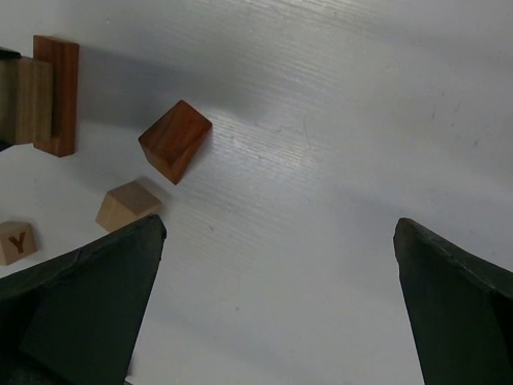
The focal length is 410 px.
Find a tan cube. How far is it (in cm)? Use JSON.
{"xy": [6, 243], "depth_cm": 35.3}
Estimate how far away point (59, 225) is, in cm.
36.1
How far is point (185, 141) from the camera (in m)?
0.276
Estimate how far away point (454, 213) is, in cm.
24.6
